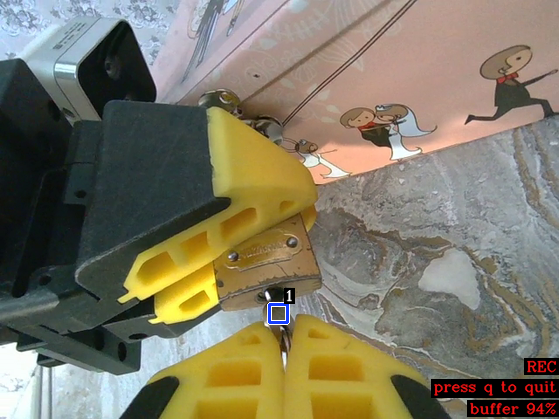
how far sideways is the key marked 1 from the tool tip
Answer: left by 2mm
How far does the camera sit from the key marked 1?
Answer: about 88mm
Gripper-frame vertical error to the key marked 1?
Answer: up by 10mm
